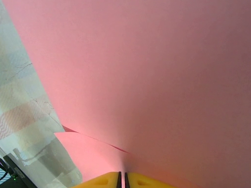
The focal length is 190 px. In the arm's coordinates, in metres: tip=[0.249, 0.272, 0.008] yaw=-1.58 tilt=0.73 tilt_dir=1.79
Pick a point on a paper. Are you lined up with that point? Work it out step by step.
Paper: pixel (162, 78)
Going straight down, the gripper lands at: (128, 176)
Error right in the image ≈ 0.013 m
Error up in the image ≈ 0.057 m
Image right, in the arm's axes = (cos(yaw), sin(yaw)) = (cos(-1.58), sin(-1.58)) = (-0.009, -1.000)
Image up, in the arm's axes = (-sin(yaw), cos(yaw)) = (1.000, -0.009)
Move = error right · image right + error up · image up = 0.013 · (-0.009, -1.000) + 0.057 · (1.000, -0.009) = (0.057, -0.014) m
Target = tip + move = (0.249, 0.272) + (0.057, -0.014) = (0.306, 0.258) m
Distance to move = √(0.057² + (-0.014)²) = 0.059 m
Lined up (within 0.02 m)? 0.059 ≥ 0.02, so no
